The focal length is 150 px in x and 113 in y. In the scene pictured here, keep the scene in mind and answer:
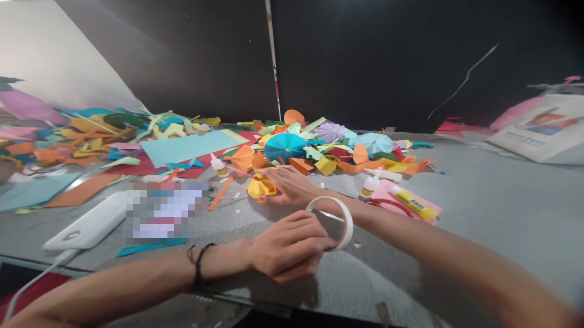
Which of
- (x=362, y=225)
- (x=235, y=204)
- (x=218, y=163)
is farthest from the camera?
(x=218, y=163)

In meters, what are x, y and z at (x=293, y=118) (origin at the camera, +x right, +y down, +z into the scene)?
(-0.026, -0.277, 0.707)

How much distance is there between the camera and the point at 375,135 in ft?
1.781

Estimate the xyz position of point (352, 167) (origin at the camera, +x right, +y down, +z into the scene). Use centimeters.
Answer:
(15.9, 2.2, 44.0)

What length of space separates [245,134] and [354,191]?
0.578m

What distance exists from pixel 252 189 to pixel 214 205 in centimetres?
9.5

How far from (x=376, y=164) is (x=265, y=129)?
1.637ft

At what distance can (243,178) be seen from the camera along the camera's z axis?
0.437 meters

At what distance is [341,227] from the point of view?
0.303 metres

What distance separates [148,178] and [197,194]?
18.3cm

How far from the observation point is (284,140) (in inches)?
17.95

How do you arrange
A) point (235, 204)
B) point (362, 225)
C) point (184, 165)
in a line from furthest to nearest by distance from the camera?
point (184, 165) → point (235, 204) → point (362, 225)

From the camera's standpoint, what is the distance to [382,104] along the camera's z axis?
1533 mm

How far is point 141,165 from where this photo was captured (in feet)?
1.617

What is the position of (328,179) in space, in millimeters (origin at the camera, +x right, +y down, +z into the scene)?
(87, 67, 438)

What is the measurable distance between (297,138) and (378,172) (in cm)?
28.3

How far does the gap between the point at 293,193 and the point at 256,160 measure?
200mm

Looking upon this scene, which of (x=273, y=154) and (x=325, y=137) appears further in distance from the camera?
(x=325, y=137)

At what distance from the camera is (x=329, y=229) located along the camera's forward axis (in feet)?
0.988

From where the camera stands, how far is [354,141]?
58.0 centimetres

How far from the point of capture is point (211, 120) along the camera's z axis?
0.822 m

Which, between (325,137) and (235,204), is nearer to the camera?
(235,204)
